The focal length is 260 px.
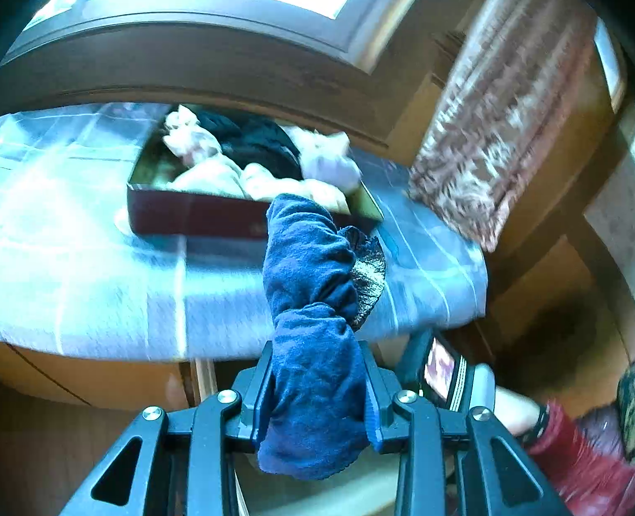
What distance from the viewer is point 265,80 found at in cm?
44.5

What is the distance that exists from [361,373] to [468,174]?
60.4 centimetres

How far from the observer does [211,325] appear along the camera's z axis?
181 mm

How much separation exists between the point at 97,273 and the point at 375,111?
0.639 m

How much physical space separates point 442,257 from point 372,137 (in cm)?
38.3

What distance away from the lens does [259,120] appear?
360 mm

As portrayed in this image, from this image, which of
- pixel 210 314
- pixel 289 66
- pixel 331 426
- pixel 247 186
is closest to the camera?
pixel 331 426

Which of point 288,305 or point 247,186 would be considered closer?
point 288,305

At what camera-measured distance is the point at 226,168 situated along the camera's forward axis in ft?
0.793

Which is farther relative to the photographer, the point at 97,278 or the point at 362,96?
the point at 362,96

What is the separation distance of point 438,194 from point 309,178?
16.52 inches

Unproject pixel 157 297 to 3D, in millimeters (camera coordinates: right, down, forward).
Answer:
(-121, 28, 165)

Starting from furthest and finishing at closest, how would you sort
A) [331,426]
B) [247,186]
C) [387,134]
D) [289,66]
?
[387,134]
[289,66]
[247,186]
[331,426]

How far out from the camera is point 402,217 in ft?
1.476

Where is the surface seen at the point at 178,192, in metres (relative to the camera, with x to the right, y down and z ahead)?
(-0.118, -0.058, 0.190)

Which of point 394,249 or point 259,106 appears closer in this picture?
point 394,249

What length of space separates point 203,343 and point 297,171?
0.786 feet

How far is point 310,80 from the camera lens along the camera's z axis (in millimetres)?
469

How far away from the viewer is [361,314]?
0.421ft

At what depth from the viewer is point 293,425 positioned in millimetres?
79

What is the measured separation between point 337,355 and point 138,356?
155mm

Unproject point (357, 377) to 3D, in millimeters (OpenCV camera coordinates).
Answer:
(15, 45, 89)

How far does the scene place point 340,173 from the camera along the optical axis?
1.146ft
